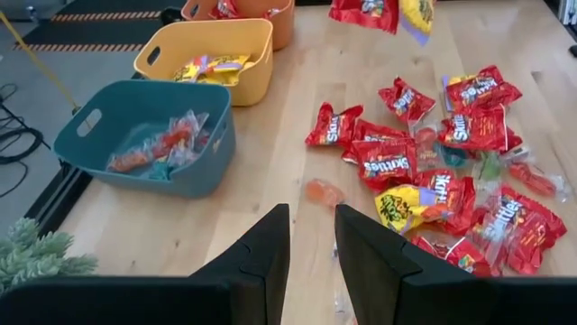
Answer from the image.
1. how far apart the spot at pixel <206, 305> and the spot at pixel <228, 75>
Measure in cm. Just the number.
47.4
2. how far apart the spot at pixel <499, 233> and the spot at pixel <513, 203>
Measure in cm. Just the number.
4.2
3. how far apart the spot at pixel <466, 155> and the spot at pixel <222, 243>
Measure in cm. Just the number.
30.7
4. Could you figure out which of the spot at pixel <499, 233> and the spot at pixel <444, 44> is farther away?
spot at pixel <444, 44>
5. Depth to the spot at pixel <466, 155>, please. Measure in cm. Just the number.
35.0
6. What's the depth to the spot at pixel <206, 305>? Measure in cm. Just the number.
3.6
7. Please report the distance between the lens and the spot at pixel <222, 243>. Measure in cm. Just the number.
33.2
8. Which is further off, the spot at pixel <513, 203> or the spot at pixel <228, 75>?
spot at pixel <228, 75>
